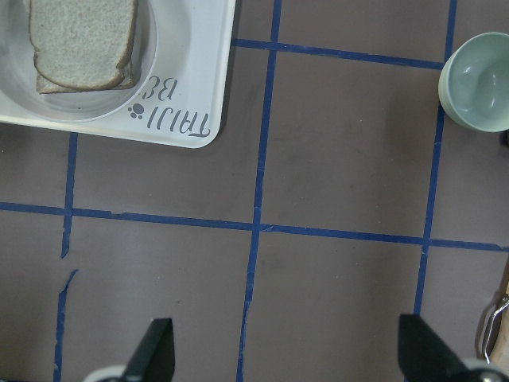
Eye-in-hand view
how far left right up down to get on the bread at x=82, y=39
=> Shift it 20.5 cm left and 20.3 cm up.
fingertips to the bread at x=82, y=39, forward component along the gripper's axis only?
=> About 26.6 cm.
